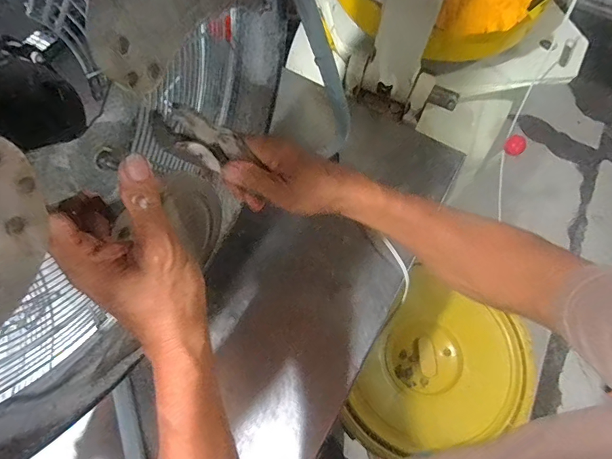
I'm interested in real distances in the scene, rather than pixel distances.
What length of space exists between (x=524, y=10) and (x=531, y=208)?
1.174 m

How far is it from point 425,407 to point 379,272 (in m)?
0.400

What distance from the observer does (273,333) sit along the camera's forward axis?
22.04 inches

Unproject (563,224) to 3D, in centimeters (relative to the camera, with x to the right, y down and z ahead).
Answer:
(100.9, -1.5, 158.5)

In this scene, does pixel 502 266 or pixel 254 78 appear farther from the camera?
pixel 254 78

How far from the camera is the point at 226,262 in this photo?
0.571 m

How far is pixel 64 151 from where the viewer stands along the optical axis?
0.238 m

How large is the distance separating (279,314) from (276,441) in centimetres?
16.6

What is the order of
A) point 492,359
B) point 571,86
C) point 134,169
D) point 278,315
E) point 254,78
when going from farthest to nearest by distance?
point 571,86, point 492,359, point 278,315, point 254,78, point 134,169

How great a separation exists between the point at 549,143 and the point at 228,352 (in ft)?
5.962

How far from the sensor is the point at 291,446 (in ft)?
1.634

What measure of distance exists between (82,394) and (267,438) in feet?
0.747

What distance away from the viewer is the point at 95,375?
14.32 inches

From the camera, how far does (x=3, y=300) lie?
221 millimetres

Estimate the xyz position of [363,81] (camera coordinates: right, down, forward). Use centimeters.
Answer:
(9.7, -24.4, 70.1)

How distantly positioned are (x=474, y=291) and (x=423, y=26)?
39.2cm

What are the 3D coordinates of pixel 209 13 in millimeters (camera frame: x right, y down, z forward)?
(-71, -158, 316)

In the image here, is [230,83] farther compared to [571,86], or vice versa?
[571,86]

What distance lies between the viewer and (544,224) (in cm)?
164.1

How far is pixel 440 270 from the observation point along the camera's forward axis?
404mm

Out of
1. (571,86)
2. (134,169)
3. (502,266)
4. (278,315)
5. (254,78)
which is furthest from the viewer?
(571,86)

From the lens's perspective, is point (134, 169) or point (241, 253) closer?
point (134, 169)

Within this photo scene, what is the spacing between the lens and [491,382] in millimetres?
832
